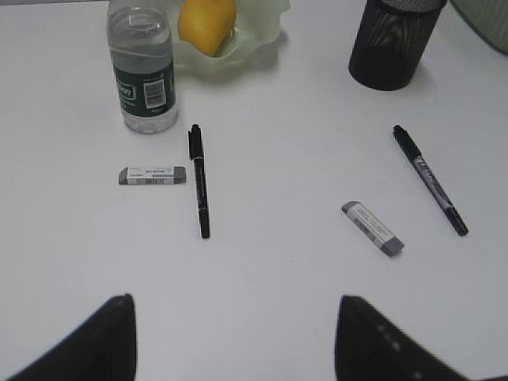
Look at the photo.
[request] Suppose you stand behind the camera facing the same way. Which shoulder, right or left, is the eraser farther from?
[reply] right
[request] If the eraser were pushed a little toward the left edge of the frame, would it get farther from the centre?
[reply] yes
